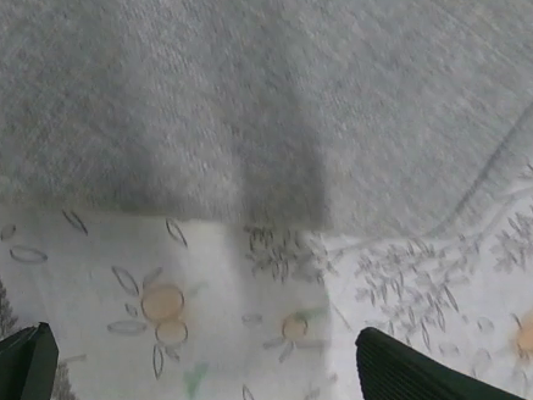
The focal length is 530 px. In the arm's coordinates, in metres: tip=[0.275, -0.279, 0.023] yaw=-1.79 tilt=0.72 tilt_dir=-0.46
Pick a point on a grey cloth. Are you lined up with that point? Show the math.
Grey cloth: pixel (251, 96)
Going straight down, the gripper lands at: (195, 322)
Gap right in the picture ≈ 0.017 m
Gap up in the picture ≈ 0.066 m
Picture right, in the arm's axes = (cos(yaw), sin(yaw)) = (cos(-1.79), sin(-1.79)) = (-0.217, -0.976)
Picture up, in the arm's axes = (-sin(yaw), cos(yaw)) = (0.976, -0.217)
Move = gap right × picture right + gap up × picture up = 0.017 × (-0.217, -0.976) + 0.066 × (0.976, -0.217) = (0.061, -0.031) m
New position = tip + move = (0.275, -0.279) + (0.061, -0.031) = (0.336, -0.310) m
Length of the move = √(0.061² + (-0.031)²) = 0.068 m
Lined up (within 0.02 m)? 0.068 ≥ 0.02, so no
